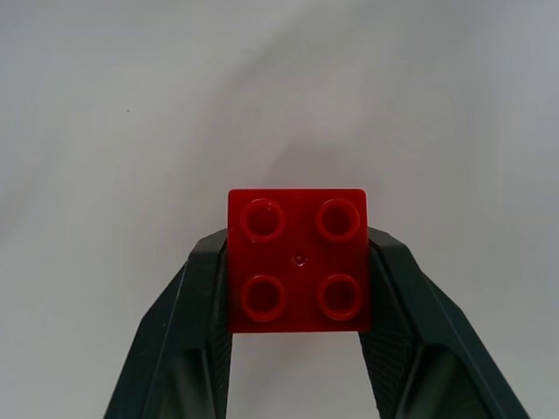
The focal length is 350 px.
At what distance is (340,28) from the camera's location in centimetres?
15.2

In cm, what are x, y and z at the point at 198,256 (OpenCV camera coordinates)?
(-1.7, 1.0, 7.6)

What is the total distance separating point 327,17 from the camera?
0.15 metres

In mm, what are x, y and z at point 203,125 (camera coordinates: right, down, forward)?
(-29, -34, 141)

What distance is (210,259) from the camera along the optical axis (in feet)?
0.24

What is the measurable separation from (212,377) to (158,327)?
13 millimetres

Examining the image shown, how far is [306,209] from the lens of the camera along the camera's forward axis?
0.08m

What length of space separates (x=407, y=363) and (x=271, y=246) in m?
0.04

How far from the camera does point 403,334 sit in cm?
6.1

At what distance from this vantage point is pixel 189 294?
0.07 m

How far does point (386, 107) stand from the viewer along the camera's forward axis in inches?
5.56

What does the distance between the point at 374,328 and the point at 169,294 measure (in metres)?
0.04

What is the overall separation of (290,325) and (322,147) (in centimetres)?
8.1

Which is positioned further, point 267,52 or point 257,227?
point 267,52

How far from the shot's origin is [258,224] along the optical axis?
7.9 cm

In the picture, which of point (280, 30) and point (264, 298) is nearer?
point (264, 298)

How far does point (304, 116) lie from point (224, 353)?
0.329ft

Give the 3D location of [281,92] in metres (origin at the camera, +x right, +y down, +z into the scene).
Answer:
(0.003, -0.049, 0.144)

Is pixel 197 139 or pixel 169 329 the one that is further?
pixel 197 139

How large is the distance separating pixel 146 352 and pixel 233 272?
2.5 cm

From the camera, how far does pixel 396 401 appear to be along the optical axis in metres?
0.07
